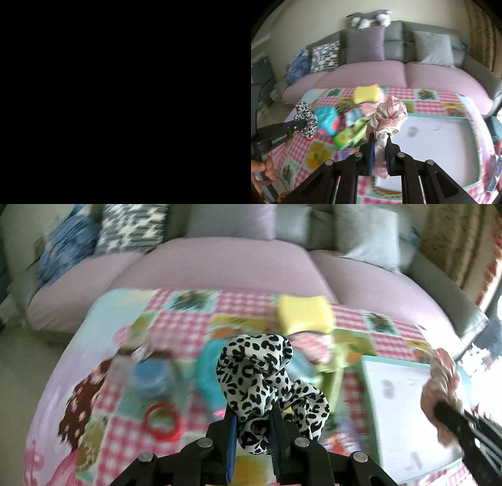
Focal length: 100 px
Q1. How far off is the spot at pixel (433,118) from whoever took this picture? Answer in cm. No need to be exact. Digits only.
A1. 29

Q2. How far off is the yellow sponge seen at (366,93) from whoever took this picture? Answer in cm. No need to be exact. Digits only.
A2. 35

Q3. How far off is the white tray seen at (439,138) from whoever took this picture? Answer in cm. No need to be exact. Digits only.
A3. 24

Q4. How far off is the pink-and-white scrunchie seen at (390,118) from whoever took this picture? Answer in cm. No need to be exact. Digits only.
A4. 12

Q5. How far off is the spot at pixel (411,113) from whoever took this picture? Answer in cm. No need to be exact. Digits only.
A5. 30

